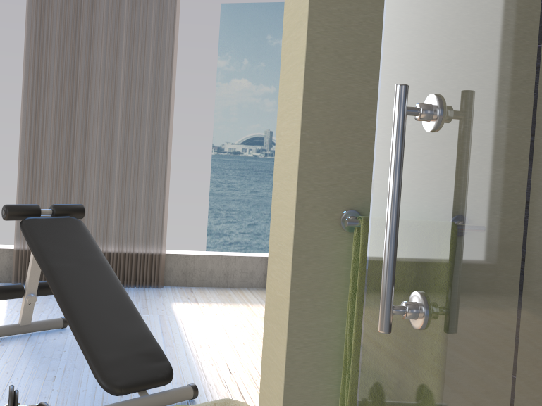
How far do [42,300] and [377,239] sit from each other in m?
3.81

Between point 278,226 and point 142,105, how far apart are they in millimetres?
3593

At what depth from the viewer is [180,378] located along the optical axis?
2.98 m

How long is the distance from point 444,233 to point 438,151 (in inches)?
3.8

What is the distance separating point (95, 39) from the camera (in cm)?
461

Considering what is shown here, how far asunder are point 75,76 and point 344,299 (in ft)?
12.7

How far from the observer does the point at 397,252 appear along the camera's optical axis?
84 centimetres

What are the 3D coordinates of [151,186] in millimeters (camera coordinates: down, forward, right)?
(-125, 4797, -926)

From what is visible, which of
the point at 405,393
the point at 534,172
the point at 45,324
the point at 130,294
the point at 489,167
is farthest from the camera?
the point at 130,294

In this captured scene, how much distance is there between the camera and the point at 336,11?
1.22 m

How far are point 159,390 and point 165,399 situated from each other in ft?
0.69

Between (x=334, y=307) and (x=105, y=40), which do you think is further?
(x=105, y=40)

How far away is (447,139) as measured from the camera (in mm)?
722

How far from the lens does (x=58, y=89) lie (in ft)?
15.0

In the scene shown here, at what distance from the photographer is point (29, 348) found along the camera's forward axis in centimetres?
324

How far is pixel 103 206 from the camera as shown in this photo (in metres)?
4.74

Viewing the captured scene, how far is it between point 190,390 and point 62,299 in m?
0.70

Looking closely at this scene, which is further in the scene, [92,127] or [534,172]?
[92,127]

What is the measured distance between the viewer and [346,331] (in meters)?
1.25

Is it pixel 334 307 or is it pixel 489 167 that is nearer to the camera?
pixel 489 167

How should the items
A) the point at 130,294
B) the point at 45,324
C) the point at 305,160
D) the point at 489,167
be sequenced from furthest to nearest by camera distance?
the point at 130,294, the point at 45,324, the point at 305,160, the point at 489,167

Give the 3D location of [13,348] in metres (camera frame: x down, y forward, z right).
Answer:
(0.75, 3.22, -1.33)

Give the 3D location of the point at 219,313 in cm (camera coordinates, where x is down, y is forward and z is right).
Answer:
(75, 424, -35)
